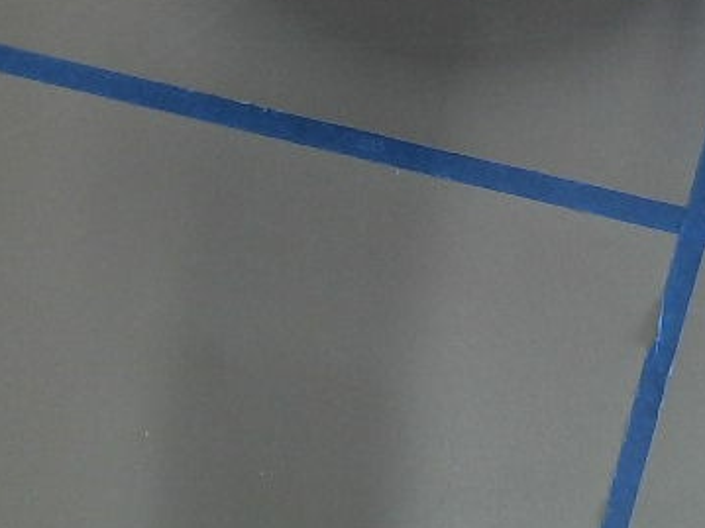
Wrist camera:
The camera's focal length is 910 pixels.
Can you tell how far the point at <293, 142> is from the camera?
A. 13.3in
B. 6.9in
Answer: A
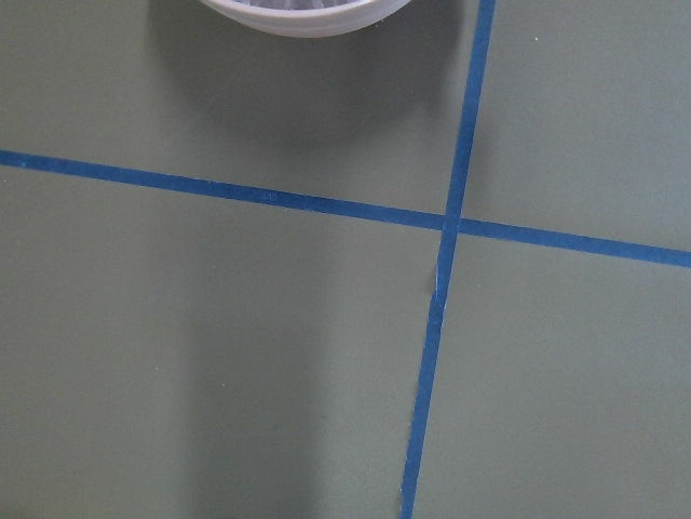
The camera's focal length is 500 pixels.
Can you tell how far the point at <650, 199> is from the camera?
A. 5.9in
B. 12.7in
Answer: B
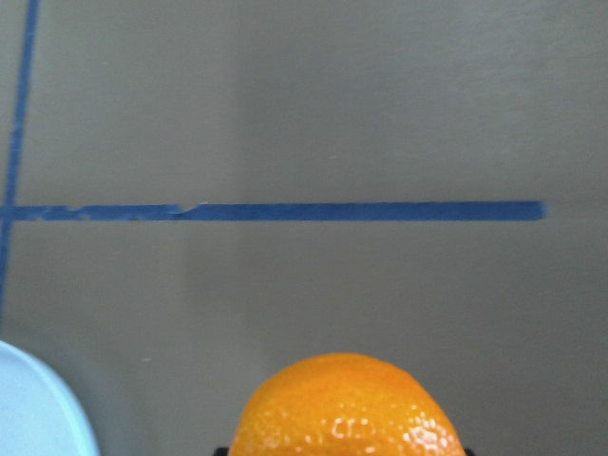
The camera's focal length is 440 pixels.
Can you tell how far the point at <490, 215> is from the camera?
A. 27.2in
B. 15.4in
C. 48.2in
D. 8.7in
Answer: D
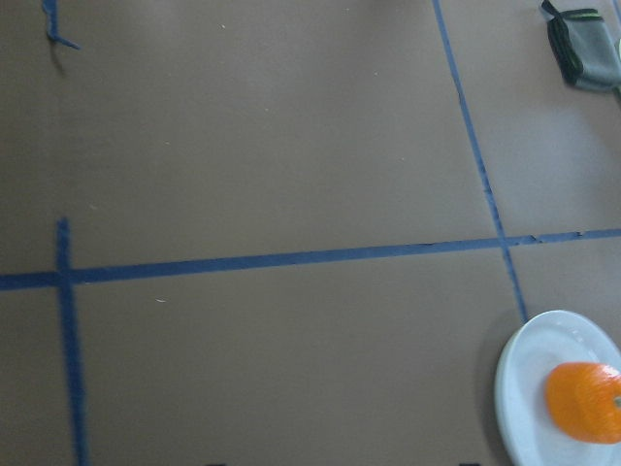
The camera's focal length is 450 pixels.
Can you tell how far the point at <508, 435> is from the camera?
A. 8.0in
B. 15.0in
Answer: B
